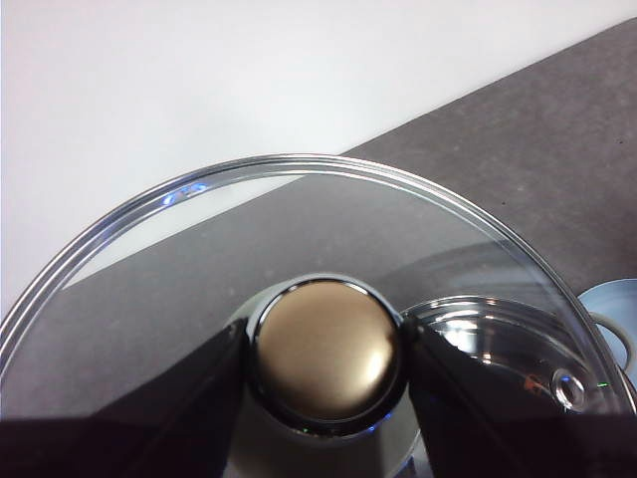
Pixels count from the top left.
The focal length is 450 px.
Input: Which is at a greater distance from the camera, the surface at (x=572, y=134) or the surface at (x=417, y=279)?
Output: Farther: the surface at (x=572, y=134)
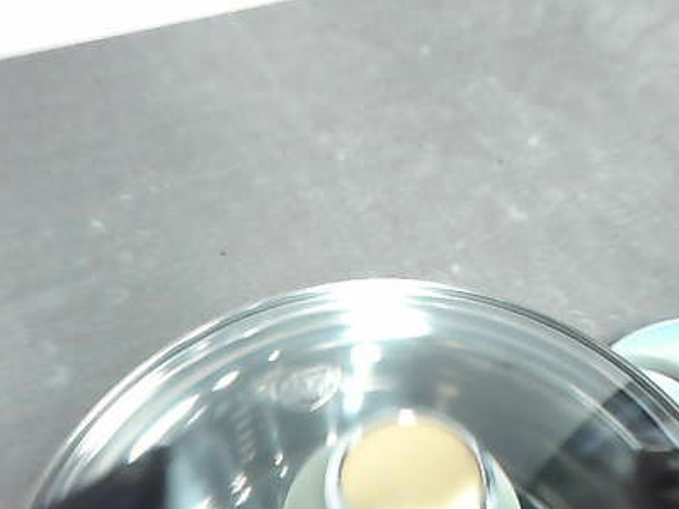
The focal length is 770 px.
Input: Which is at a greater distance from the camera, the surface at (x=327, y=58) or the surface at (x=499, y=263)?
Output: Farther: the surface at (x=327, y=58)
